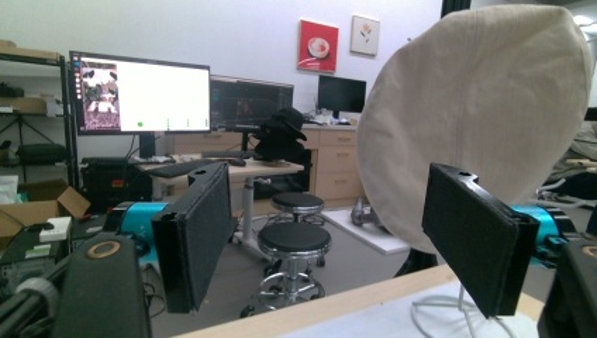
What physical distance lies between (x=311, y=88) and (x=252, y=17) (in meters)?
0.931

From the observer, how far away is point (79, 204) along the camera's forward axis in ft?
7.040

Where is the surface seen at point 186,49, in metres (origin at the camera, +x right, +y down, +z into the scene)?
(-1.013, -1.073, 2.749)

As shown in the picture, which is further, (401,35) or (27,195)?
(401,35)

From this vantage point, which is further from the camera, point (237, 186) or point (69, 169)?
point (69, 169)

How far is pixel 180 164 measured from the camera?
1.455 m

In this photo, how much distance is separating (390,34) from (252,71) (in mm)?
1855

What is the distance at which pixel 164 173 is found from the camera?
4.165 feet

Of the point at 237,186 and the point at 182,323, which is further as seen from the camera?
the point at 237,186

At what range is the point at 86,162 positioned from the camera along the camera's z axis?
2.309 m

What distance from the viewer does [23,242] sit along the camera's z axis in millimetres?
1202

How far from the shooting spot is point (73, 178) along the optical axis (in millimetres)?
2331

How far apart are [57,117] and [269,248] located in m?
2.355

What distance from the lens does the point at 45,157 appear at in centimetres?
222.8

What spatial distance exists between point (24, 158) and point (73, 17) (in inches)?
44.86

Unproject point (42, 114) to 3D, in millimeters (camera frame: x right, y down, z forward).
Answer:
(-1909, -403, 2262)

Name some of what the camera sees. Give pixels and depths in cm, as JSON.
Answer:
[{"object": "cream cloth hat", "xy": [486, 111], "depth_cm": 28.7}]

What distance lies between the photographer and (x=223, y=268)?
1836 millimetres
